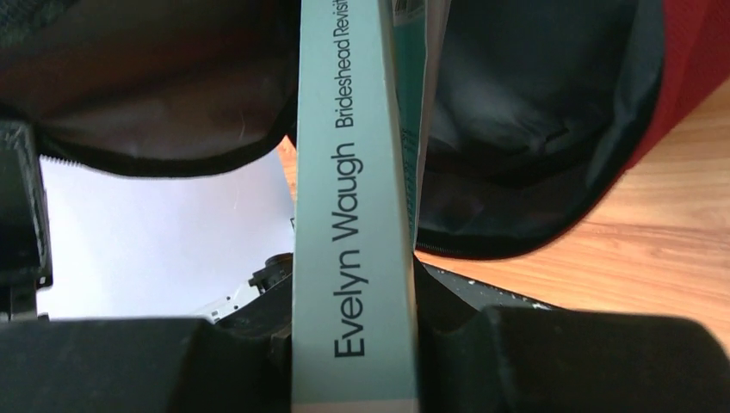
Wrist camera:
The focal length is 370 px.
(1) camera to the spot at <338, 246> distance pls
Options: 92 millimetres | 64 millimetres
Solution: 64 millimetres
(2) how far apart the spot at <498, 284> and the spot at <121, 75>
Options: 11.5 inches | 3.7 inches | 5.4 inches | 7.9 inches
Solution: 11.5 inches
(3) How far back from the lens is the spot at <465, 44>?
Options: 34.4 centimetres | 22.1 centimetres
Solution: 22.1 centimetres
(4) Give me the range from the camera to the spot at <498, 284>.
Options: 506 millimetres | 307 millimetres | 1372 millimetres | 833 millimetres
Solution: 307 millimetres
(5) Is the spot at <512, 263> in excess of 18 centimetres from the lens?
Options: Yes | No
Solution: Yes
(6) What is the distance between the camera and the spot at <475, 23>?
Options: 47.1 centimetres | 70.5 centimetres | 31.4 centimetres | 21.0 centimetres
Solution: 21.0 centimetres
